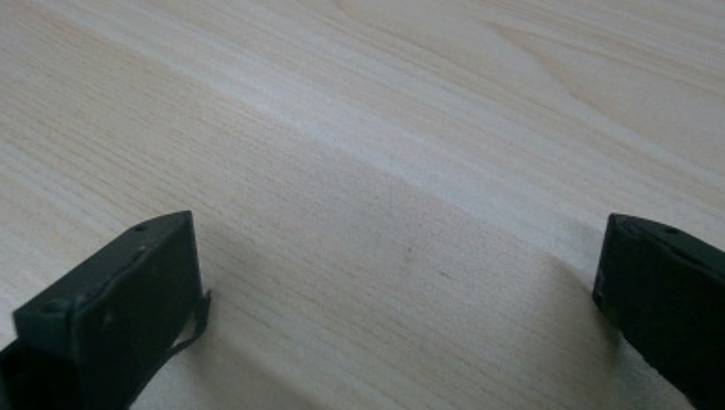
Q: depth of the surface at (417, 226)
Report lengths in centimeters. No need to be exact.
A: 11 cm
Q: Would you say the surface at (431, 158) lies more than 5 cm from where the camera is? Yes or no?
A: Yes
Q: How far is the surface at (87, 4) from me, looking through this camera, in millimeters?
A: 143 mm
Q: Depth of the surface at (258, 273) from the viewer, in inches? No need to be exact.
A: 4 in
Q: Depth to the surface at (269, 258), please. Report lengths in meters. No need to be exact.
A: 0.10 m
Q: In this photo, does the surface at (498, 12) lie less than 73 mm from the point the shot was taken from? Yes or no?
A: No
